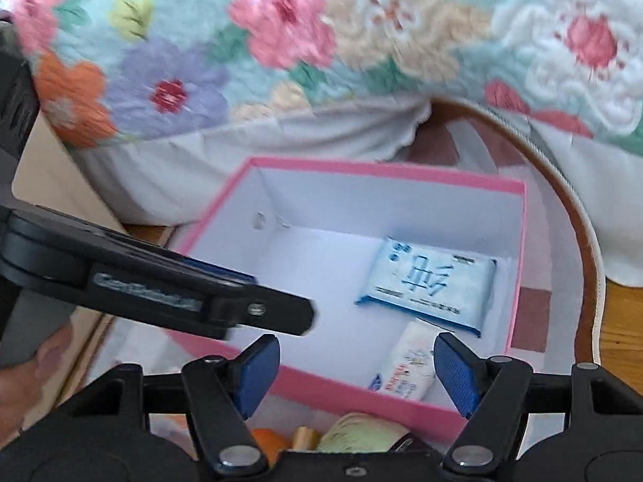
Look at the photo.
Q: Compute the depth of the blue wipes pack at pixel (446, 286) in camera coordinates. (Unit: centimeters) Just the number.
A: 36.9
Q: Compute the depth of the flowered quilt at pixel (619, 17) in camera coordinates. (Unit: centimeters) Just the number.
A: 17.9
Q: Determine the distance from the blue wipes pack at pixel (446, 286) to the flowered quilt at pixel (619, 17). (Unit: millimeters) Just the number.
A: 279
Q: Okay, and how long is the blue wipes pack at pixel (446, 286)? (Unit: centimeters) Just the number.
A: 12.1
